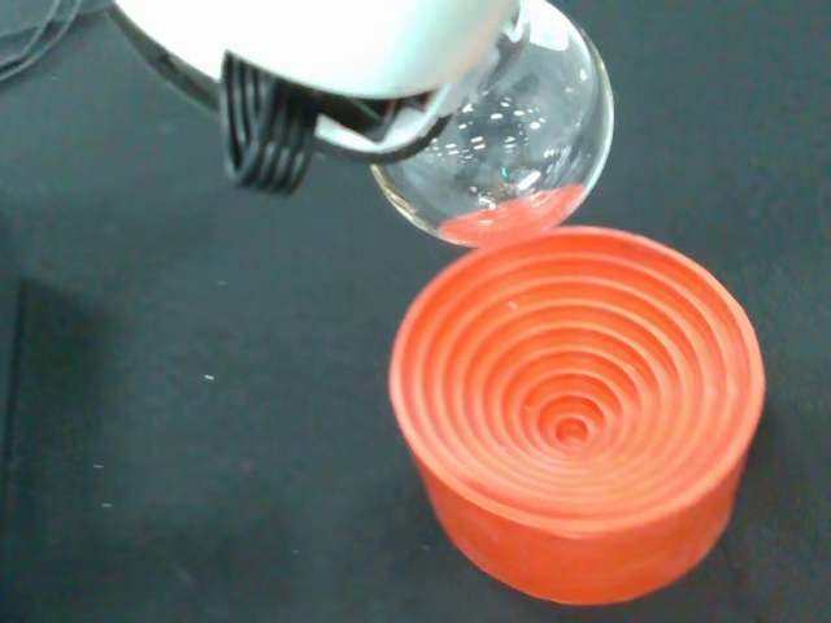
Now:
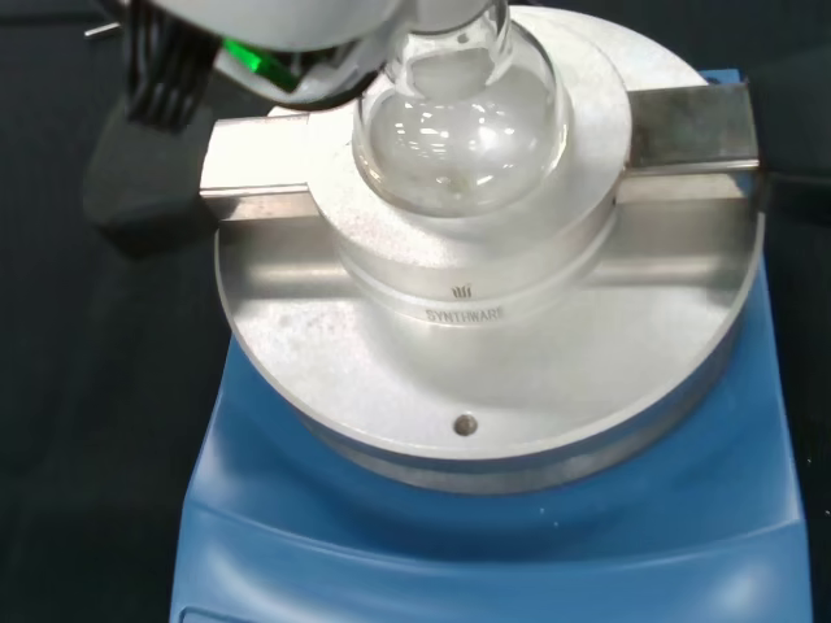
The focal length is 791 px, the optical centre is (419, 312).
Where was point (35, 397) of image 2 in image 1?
out of view
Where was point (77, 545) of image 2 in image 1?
out of view
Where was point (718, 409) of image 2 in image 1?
out of view
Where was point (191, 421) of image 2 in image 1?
out of view
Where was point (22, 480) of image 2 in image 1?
out of view
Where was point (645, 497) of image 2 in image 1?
out of view
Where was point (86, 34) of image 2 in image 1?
out of view
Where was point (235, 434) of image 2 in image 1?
out of view
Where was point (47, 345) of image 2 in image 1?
out of view
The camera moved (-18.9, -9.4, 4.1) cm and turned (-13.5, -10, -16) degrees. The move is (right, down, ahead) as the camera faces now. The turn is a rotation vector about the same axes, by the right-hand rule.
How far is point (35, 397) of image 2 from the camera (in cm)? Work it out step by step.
Match in image 1: out of view, so can't triangulate
Depth: about 30.4 cm
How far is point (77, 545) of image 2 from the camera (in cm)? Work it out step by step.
Match in image 1: out of view, so can't triangulate
Depth: about 27.5 cm
